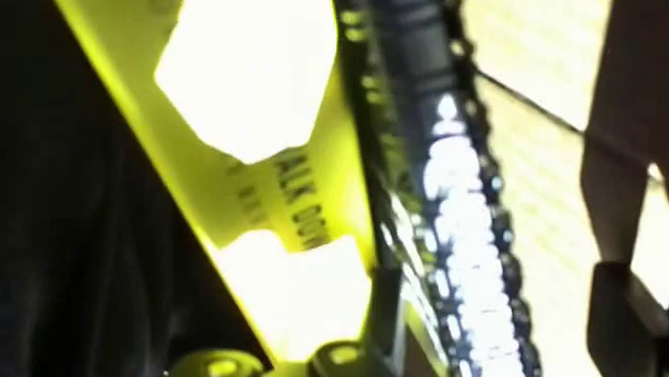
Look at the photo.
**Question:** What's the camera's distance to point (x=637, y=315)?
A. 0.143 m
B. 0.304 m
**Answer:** A

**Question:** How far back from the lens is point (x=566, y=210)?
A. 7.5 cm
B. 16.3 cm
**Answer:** B

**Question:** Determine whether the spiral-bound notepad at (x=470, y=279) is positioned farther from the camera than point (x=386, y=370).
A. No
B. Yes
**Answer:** B

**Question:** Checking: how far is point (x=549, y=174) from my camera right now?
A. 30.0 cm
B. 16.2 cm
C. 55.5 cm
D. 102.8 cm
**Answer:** B

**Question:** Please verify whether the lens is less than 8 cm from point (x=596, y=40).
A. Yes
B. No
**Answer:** B

